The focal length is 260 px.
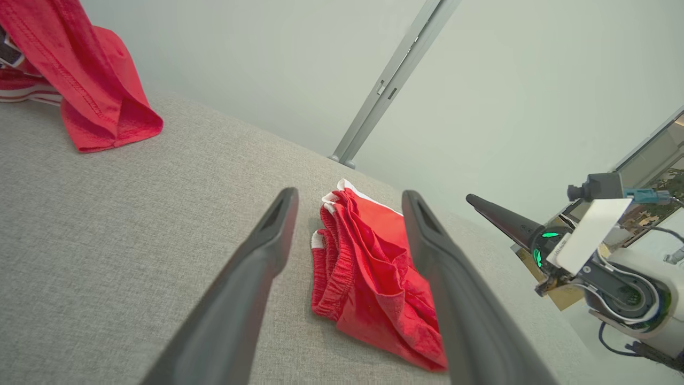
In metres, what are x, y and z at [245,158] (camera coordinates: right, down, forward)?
(-0.117, -0.034, 0.322)

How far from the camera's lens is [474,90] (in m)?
0.68

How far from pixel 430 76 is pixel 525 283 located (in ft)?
1.65

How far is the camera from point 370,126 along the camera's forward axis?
27.93 inches

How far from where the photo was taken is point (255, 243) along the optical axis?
8.1 cm

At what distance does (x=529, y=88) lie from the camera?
0.70 m

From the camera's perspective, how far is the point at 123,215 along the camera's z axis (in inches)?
7.59

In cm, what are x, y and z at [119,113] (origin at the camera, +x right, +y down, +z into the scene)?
(-21.4, -7.1, 24.6)

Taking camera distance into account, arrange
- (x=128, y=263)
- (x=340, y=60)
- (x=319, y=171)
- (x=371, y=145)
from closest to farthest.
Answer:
(x=128, y=263) < (x=319, y=171) < (x=340, y=60) < (x=371, y=145)

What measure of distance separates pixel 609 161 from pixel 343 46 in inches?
39.56

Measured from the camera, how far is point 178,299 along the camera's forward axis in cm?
17.3

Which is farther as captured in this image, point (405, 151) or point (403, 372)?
point (405, 151)

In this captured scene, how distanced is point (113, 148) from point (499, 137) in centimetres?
88.0

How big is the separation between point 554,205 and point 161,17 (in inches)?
50.86

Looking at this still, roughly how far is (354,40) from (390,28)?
8.3cm

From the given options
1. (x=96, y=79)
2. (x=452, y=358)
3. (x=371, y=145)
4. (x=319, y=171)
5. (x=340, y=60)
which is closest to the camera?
(x=452, y=358)

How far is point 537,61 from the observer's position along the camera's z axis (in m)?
0.66

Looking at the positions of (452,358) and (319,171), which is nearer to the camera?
(452,358)

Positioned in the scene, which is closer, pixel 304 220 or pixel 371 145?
pixel 304 220

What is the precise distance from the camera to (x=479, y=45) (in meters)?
0.62

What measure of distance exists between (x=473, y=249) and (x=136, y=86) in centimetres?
53.4

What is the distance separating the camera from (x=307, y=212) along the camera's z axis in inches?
12.17

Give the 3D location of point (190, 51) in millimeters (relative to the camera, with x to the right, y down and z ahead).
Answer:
(-287, -257, 489)
